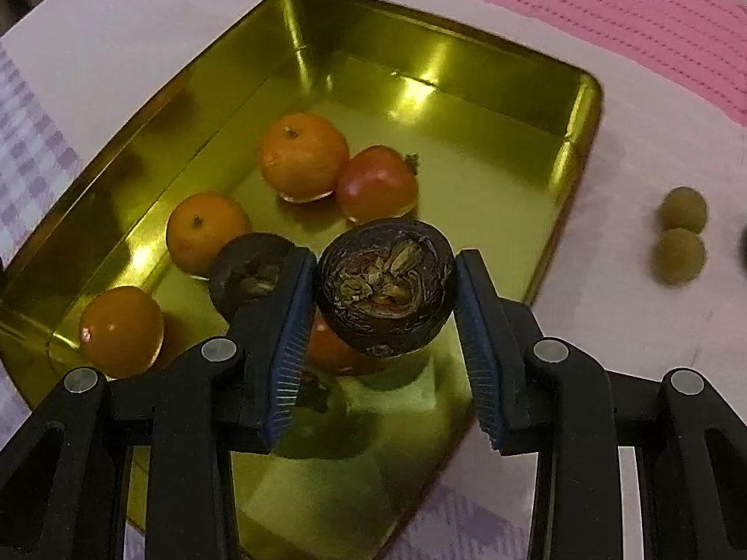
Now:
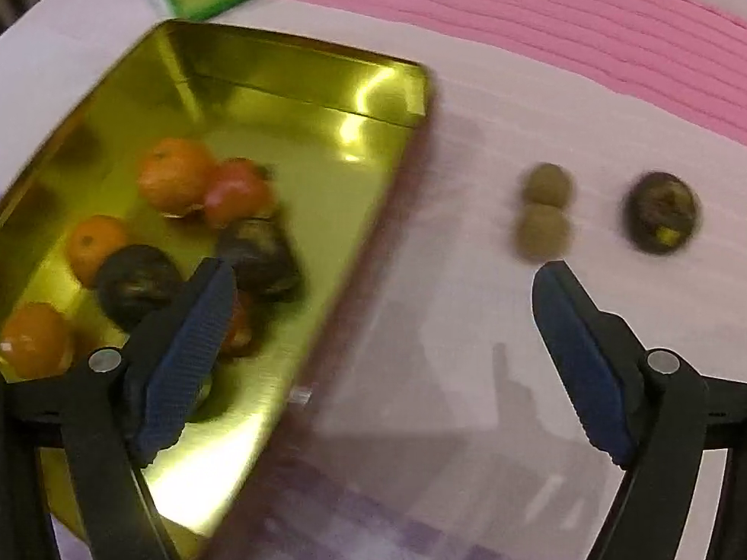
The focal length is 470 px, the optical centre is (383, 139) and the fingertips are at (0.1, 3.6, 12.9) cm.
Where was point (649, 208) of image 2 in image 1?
out of view
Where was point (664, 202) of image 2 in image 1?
out of view
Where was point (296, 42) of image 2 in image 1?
[453, 28]
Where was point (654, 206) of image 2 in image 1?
out of view
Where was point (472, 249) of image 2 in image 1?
[608, 266]
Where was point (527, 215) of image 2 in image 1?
[666, 237]
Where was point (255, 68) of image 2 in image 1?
[396, 48]
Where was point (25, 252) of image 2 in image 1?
[106, 223]
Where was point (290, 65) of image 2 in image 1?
[438, 50]
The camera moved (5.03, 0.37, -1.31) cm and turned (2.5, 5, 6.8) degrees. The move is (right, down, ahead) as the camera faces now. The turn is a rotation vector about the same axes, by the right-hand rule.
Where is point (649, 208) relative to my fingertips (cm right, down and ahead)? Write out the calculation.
In image 1: out of view, so can't triangulate
Estimated depth ≈ 18.2 cm
Right of the camera ≈ 11.7 cm
Down from the camera ≈ 3.0 cm
Offset = (right, down, depth) − fingertips = (11.7, 3.0, 18.2) − (0.1, 3.6, 12.9) = (11.6, -0.6, 5.3) cm
Would the fingertips close on that exact spot? no
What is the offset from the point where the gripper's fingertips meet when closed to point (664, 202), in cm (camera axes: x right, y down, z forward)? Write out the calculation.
In image 1: out of view, so can't triangulate
Estimated depth ≈ 18.0 cm
Right of the camera ≈ 12.4 cm
Down from the camera ≈ 2.8 cm
Offset = (right, down, depth) − fingertips = (12.4, 2.8, 18.0) − (0.1, 3.6, 12.9) = (12.3, -0.8, 5.1) cm
Would the fingertips close on that exact spot? no
